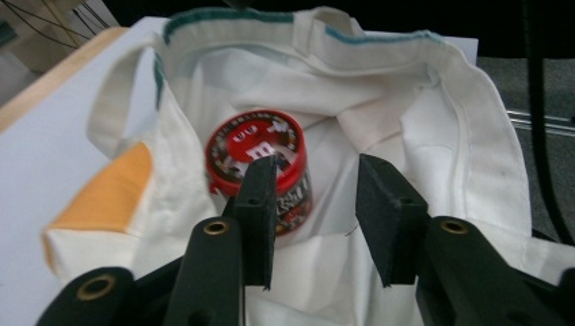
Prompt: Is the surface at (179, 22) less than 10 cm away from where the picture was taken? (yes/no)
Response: No.

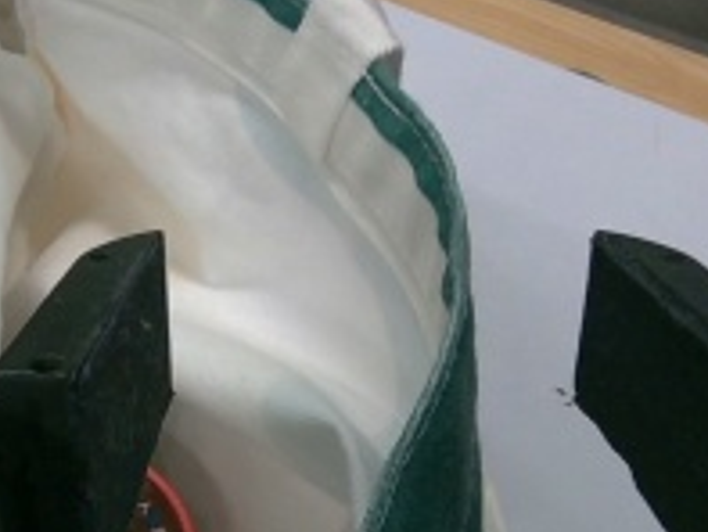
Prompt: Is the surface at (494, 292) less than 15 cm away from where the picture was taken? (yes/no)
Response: No.

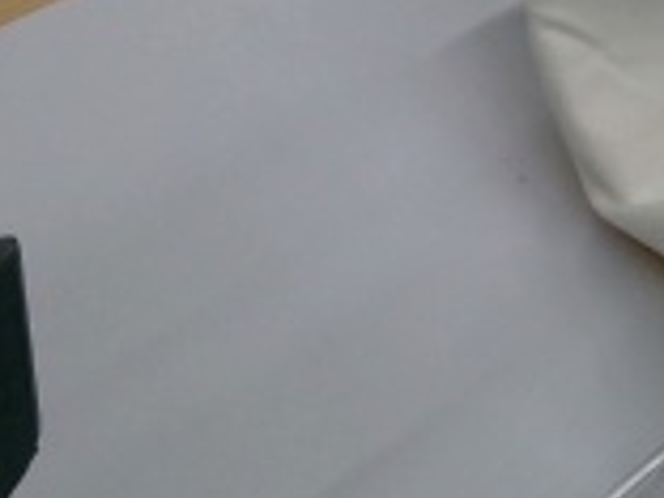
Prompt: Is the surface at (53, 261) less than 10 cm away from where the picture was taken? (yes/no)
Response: No.

